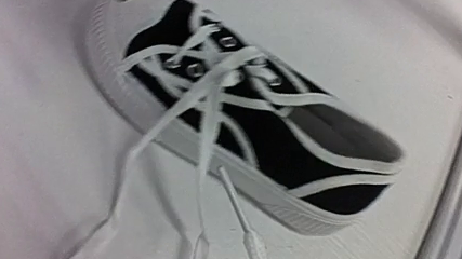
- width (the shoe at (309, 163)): 3.4 inches.
